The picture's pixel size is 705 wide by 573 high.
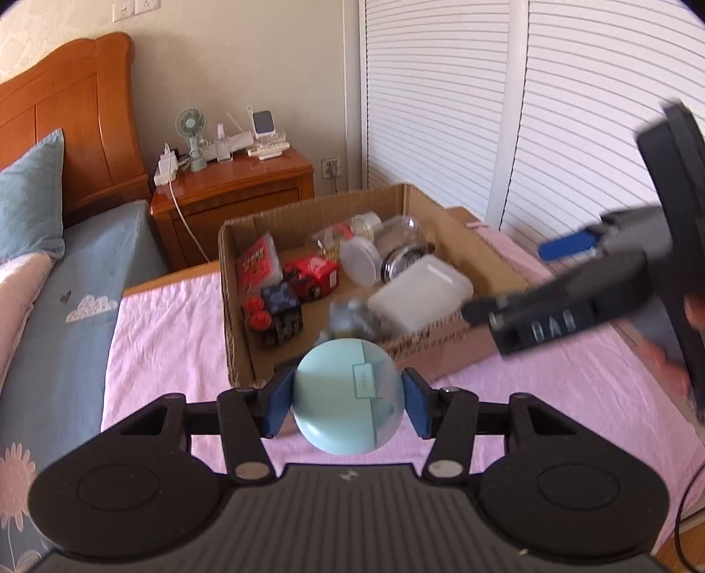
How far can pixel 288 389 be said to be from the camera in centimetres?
13.3

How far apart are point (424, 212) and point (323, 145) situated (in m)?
1.011

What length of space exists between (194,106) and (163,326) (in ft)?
3.194

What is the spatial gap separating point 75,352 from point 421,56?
1.082m

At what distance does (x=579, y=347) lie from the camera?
0.294 metres

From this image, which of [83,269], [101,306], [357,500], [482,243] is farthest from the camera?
[83,269]

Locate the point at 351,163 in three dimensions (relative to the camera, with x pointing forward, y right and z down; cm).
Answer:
(133.7, 1.1, -56.8)

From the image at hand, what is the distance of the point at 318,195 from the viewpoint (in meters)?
1.383

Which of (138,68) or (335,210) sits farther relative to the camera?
(138,68)

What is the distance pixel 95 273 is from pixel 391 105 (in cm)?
102.1

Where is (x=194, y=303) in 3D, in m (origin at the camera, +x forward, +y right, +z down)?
(0.368, -0.187, 0.009)

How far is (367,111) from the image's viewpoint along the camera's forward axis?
45.37 inches

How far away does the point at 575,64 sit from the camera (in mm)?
347

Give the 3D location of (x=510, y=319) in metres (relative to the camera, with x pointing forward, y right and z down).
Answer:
(0.140, 0.075, 0.011)

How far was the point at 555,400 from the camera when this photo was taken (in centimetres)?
25.1

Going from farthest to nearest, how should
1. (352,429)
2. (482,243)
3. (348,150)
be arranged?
(348,150)
(482,243)
(352,429)

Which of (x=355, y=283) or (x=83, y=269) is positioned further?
(x=83, y=269)

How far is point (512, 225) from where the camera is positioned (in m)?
0.656

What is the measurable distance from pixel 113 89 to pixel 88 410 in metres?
0.915

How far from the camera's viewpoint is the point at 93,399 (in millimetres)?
351

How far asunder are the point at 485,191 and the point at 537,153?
22.4cm

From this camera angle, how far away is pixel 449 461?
0.206 ft

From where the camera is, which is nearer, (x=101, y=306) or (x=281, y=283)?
(x=281, y=283)
